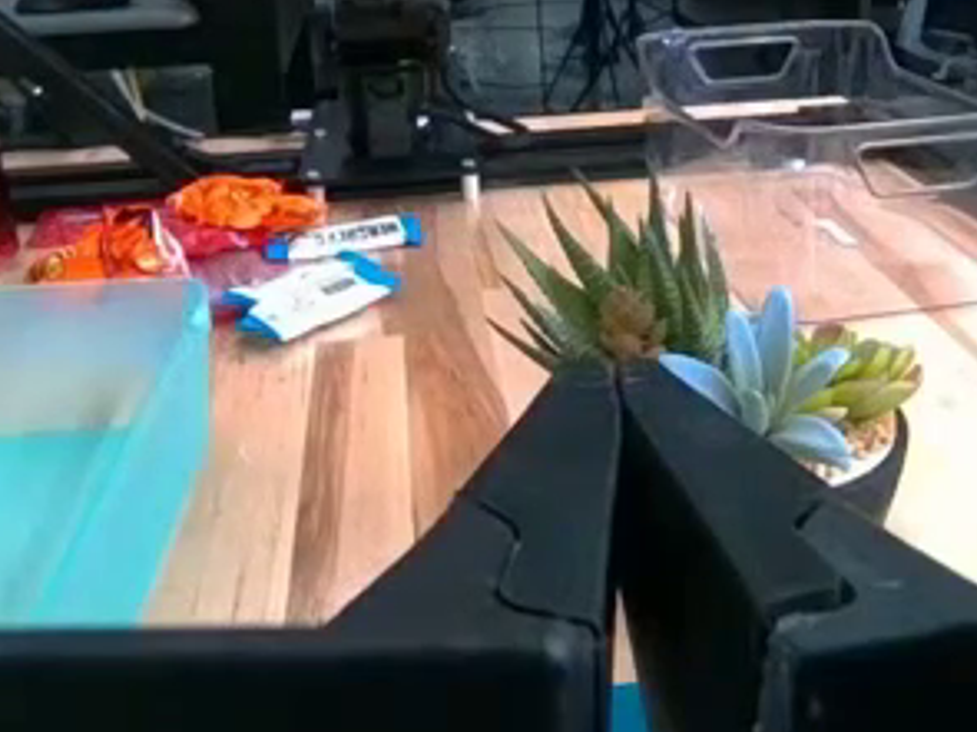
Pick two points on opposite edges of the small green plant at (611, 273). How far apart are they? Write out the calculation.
True size ≈ 6.6 cm
Endpoints: (532, 277), (724, 269)
Size in pixels = sqrt((724 - 532)^2 + (277 - 269)^2) = 192 px
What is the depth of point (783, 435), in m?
0.30
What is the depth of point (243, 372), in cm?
52.0
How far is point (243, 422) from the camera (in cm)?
47.7
